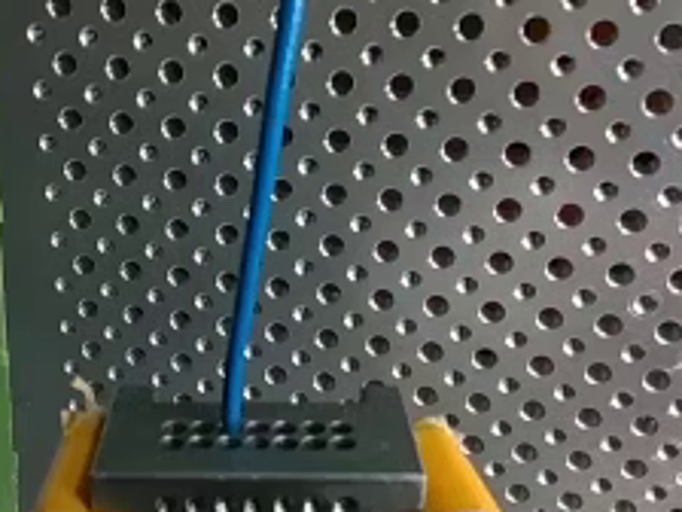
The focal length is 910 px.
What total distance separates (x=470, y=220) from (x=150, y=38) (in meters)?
0.129

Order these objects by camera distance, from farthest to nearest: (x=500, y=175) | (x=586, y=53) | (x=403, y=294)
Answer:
(x=403, y=294) > (x=500, y=175) > (x=586, y=53)

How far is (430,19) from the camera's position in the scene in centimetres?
30.4

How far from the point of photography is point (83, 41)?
32.5 cm

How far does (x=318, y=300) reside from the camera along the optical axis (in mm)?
353

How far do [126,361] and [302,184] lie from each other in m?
0.113

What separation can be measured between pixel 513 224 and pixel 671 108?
0.060 metres

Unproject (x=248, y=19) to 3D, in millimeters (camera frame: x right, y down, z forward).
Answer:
(-31, -79, 312)

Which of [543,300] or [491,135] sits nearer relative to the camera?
[491,135]

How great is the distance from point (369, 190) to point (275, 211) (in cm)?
3.6

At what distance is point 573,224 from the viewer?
32.8cm

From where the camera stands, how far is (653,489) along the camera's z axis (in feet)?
1.214

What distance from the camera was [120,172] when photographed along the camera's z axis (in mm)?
345

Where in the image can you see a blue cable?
(272,166)

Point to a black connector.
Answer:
[257,455]

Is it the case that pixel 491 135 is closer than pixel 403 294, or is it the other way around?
pixel 491 135

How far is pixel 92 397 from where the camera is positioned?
1.270ft

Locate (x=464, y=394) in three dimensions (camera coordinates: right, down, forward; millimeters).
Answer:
(48, 54, 361)

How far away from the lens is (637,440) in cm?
35.8
